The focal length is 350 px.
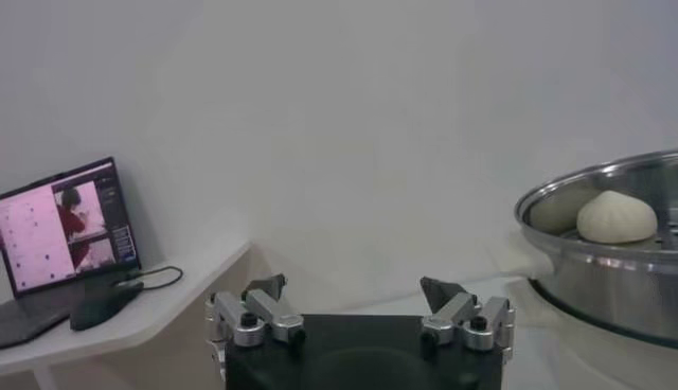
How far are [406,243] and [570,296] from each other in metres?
0.407

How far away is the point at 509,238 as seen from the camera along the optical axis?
37.8cm

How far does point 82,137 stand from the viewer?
799 mm

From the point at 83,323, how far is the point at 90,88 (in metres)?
0.543

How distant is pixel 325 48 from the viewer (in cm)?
67.1

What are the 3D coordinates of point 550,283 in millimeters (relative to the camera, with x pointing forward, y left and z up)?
(325, -197, -82)

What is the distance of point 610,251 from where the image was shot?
258 millimetres

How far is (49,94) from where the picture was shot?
2.616 ft

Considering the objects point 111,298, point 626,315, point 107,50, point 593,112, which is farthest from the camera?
point 107,50

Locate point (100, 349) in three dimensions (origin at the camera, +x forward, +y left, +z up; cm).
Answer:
(43.6, 30.5, -19.3)

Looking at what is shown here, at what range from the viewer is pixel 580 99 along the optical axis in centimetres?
60.5

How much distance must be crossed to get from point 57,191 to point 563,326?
0.988 m

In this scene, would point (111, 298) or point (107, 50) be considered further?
point (107, 50)

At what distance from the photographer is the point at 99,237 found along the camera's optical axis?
778 millimetres

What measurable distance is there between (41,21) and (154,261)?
0.589m

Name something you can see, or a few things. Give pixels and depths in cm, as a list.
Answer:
- baozi [616, 214]: 39.2 cm
- steamer [593, 265]: 27.4 cm

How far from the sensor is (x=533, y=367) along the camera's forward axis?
17.86 inches

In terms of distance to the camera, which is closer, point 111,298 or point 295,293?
point 111,298
